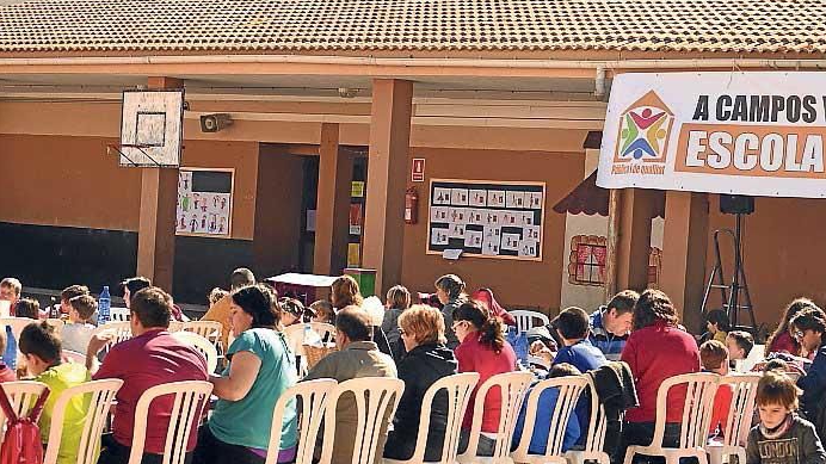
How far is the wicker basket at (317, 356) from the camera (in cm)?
1021.9
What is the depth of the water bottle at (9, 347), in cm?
969.5
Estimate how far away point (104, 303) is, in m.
13.48
